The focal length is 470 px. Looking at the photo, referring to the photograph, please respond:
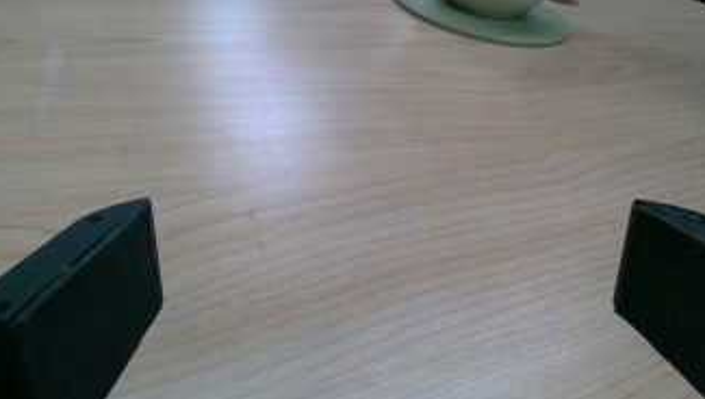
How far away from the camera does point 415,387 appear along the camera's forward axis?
139mm

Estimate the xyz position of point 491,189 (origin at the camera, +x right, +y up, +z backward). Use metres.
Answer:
(0.064, 0.005, -0.219)

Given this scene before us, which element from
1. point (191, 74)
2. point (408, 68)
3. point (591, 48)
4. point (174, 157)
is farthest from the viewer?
point (591, 48)

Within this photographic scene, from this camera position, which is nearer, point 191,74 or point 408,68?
point 191,74

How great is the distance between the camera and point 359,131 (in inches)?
9.39

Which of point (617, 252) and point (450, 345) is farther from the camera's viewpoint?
point (617, 252)

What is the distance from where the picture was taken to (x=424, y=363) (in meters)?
0.15

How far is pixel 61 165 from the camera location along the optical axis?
184 millimetres

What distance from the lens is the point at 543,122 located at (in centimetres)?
27.9

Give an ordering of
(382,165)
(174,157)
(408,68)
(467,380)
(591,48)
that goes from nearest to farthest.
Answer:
1. (467,380)
2. (174,157)
3. (382,165)
4. (408,68)
5. (591,48)

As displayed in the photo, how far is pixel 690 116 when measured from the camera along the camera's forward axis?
0.32m

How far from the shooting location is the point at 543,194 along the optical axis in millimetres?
223

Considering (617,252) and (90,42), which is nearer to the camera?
(617,252)

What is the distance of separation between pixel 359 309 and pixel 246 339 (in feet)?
0.12

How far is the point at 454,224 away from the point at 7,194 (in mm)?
170

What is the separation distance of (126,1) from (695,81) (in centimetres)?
43.4

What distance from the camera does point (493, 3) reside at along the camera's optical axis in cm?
38.0

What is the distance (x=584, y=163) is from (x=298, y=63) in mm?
171

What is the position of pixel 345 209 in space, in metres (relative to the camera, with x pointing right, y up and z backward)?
(-0.003, -0.004, -0.192)

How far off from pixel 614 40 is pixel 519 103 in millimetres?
204

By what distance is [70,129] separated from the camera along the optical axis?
0.660 feet

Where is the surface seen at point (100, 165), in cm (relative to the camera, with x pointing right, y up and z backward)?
(-10.1, 1.4, -18.7)
